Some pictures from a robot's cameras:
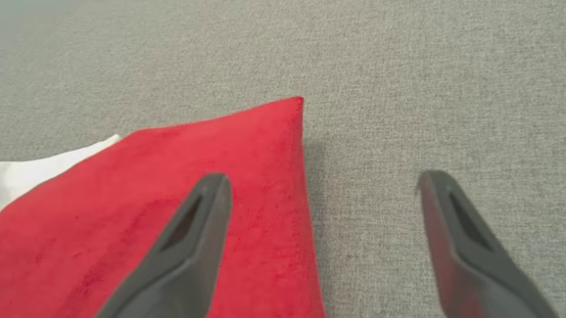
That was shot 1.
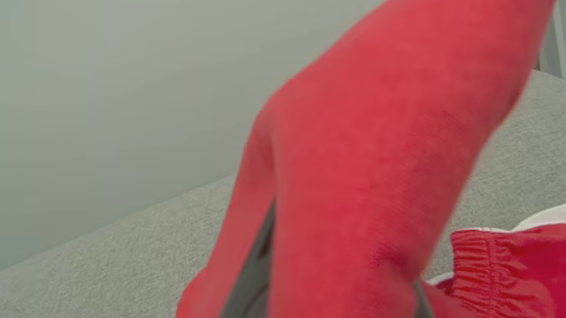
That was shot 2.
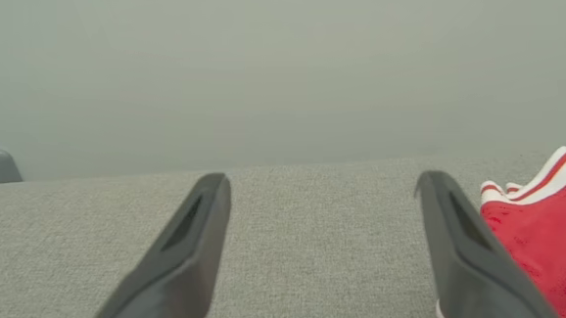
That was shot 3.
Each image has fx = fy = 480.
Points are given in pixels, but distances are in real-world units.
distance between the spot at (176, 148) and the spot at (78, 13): 228 millimeters
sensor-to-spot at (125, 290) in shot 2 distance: 271 millimeters
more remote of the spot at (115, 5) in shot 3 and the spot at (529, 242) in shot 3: the spot at (115, 5) in shot 3
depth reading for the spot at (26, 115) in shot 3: 734 millimeters
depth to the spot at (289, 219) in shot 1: 190 millimeters
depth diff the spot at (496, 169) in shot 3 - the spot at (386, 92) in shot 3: -280 millimeters
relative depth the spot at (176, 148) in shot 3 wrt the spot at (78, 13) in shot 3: 101 millimeters
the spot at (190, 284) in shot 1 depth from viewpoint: 85 millimeters
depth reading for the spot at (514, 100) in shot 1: 208 millimeters
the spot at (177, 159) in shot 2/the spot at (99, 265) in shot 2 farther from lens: the spot at (177, 159) in shot 2
